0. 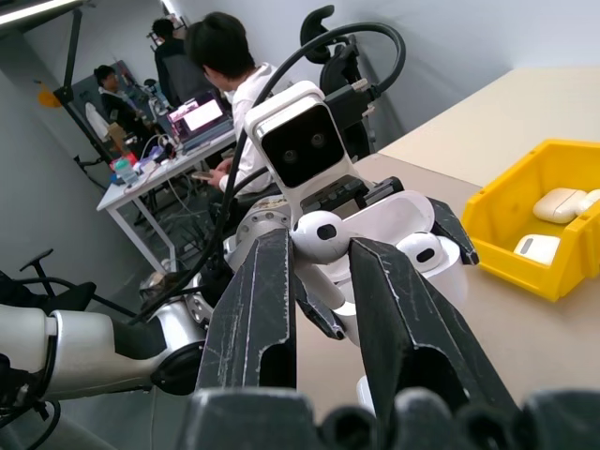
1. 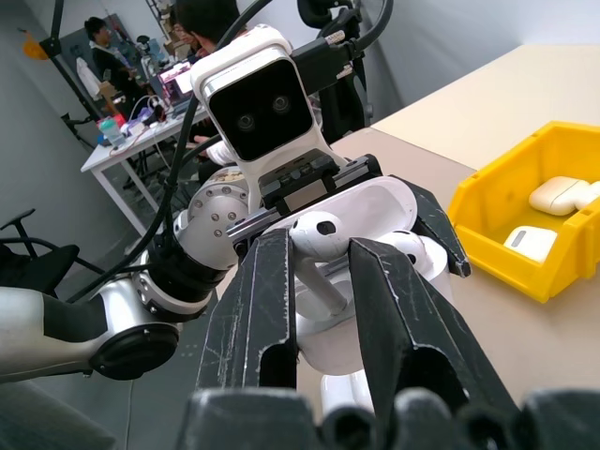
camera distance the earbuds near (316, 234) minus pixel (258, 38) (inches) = -2
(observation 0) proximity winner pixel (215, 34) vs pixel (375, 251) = pixel (375, 251)
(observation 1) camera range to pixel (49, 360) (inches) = 10
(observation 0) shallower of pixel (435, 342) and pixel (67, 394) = pixel (435, 342)
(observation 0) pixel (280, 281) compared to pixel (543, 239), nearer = pixel (280, 281)
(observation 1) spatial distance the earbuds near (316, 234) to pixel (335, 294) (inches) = 1
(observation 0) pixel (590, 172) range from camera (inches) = 15
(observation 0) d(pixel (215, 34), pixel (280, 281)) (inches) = 45
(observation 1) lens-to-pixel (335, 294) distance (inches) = 4
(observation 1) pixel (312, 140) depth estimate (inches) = 7
